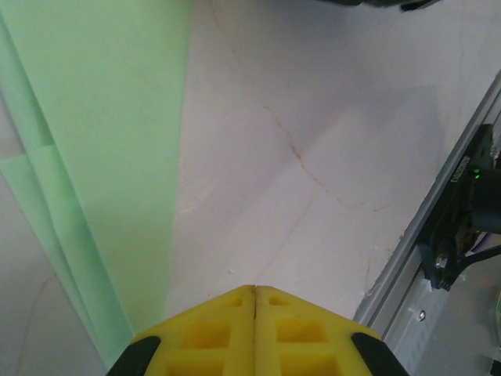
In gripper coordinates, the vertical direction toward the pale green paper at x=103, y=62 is up.
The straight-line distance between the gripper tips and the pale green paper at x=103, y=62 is 3 inches.
